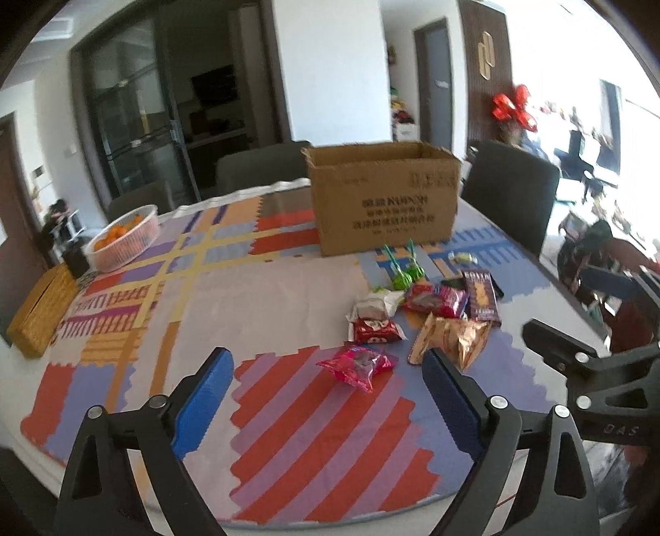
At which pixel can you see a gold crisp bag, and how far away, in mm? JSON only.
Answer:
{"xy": [451, 337], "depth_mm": 222}

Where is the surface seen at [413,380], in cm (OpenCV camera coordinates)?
(8.8, 10.2, 23.3)

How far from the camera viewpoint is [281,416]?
21.9 centimetres

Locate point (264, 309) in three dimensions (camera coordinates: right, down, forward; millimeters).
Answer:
(-84, 39, 334)

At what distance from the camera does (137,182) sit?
139.3 cm

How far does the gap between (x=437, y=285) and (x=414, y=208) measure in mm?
123

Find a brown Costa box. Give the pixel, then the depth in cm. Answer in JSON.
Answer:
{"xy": [480, 295], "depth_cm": 28.4}

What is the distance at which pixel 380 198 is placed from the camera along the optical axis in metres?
0.34

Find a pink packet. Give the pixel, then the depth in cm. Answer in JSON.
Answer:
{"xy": [356, 364], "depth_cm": 21.6}

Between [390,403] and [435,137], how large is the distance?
3.87m

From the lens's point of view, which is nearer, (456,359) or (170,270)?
(456,359)

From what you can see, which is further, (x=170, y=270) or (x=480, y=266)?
(x=170, y=270)

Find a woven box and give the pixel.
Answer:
[43, 309]

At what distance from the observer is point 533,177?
55.6 centimetres

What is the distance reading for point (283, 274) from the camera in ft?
1.27

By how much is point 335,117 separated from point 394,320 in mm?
1385

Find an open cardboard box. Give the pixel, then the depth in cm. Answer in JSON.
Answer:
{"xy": [383, 202], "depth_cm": 35.0}

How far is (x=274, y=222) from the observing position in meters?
0.53

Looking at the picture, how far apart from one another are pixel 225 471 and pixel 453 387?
8.61 inches

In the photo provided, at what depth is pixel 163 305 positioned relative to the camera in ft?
1.18

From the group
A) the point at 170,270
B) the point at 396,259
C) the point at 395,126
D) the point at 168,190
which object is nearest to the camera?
the point at 396,259

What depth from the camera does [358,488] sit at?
15.8 cm
